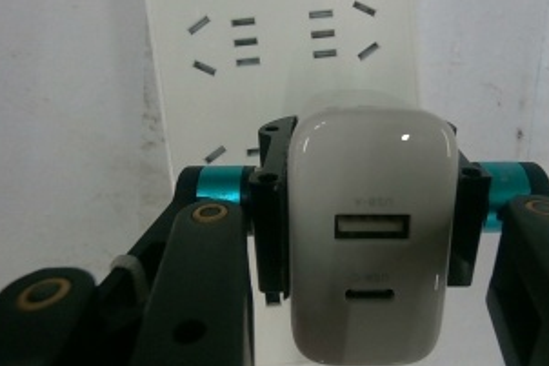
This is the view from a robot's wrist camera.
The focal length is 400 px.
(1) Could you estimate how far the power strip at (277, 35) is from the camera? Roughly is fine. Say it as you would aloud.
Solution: Five inches.
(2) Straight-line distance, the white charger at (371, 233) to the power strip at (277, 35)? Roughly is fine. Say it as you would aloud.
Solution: Three inches.
